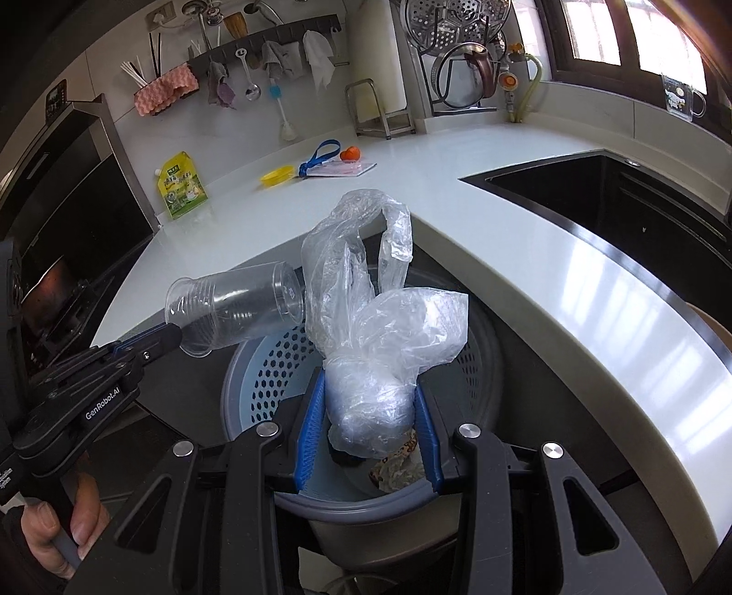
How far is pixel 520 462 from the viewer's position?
66 mm

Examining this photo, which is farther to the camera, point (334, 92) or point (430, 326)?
point (334, 92)

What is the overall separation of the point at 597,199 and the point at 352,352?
1.956ft

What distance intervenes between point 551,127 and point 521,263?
661 mm

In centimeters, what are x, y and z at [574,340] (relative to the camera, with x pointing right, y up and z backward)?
(11.4, -1.6, -12.4)

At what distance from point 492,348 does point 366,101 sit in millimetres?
694

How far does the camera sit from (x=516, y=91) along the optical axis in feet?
1.637

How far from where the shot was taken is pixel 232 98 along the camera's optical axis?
49.9cm

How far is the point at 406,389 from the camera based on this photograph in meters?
0.110

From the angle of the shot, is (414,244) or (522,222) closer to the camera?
(522,222)

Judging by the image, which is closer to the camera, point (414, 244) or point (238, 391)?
point (238, 391)

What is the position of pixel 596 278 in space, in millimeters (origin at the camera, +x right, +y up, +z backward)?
(159, 24, -147)

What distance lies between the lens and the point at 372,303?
12.5cm

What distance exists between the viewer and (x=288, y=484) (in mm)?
62

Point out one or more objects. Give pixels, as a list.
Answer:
- crumpled clear plastic bag (371, 330)

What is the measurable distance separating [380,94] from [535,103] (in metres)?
0.431

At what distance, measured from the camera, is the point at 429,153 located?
0.422 m

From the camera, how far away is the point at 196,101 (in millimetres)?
506
